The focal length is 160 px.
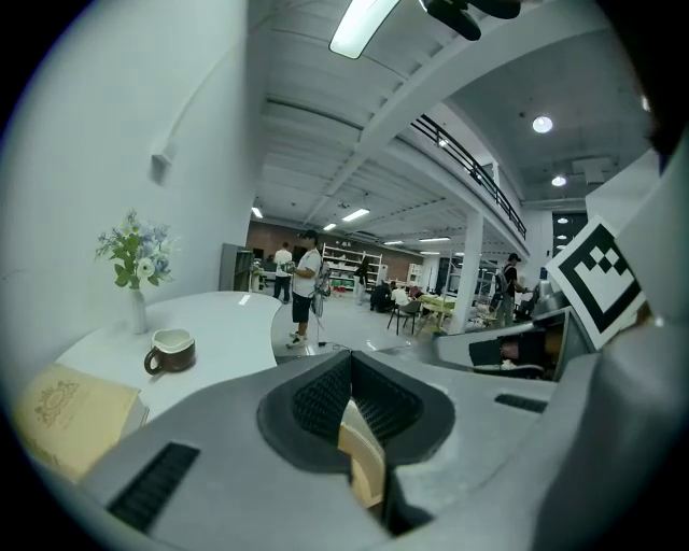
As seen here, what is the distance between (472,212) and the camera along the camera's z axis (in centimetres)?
256.6

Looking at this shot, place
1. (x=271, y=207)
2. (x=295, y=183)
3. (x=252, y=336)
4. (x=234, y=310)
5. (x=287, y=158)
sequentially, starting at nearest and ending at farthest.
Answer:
(x=252, y=336) → (x=234, y=310) → (x=287, y=158) → (x=295, y=183) → (x=271, y=207)

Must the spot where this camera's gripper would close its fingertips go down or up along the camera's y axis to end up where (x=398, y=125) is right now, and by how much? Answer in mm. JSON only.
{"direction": "up", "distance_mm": 1408}

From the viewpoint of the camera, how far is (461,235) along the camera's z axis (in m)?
4.045

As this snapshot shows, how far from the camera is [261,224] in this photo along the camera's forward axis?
4.607 meters

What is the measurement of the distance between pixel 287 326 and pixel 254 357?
2519 mm

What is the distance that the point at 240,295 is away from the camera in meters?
0.841

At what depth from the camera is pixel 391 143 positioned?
1570mm

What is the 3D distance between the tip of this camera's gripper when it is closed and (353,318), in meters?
3.662

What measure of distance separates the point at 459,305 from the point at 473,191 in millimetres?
2083

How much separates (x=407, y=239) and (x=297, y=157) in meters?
3.736

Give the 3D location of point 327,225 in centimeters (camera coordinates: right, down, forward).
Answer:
(-58.7, -146.7, 483.8)

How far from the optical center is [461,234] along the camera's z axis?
4044 millimetres

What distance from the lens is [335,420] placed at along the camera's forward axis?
0.078 m

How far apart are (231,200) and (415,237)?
474.7cm

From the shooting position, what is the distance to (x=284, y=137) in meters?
1.782

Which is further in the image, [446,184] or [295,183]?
[295,183]

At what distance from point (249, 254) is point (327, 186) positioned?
2160 millimetres

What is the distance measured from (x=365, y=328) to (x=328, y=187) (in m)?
2.939

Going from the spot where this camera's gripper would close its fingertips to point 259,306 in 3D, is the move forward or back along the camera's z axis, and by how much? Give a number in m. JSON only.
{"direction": "forward", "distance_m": 0.633}

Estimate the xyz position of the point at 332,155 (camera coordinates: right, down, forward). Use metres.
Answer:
(-0.227, -1.791, 2.152)

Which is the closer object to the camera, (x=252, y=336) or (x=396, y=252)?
(x=252, y=336)

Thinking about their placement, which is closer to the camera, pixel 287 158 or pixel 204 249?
pixel 204 249

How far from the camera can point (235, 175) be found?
1.135m

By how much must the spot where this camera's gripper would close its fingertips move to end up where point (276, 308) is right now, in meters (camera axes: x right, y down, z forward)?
(-0.361, 0.121, 0.655)

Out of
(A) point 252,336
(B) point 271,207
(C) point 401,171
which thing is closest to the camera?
(A) point 252,336

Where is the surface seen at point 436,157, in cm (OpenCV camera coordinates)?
(121.0, -157.1, 177.1)
